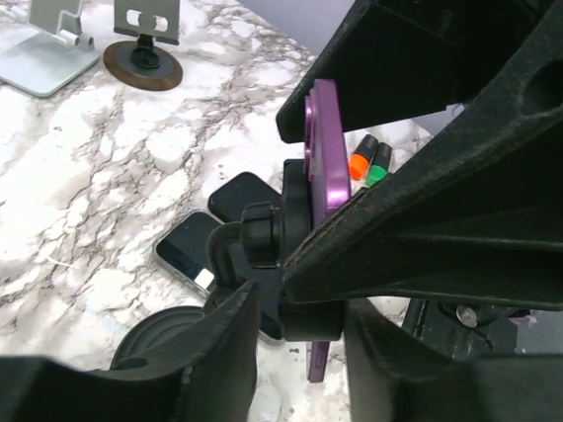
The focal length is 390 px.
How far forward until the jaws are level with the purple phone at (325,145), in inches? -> Approximately 0.6 inches.
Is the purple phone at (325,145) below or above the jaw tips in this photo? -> Above.
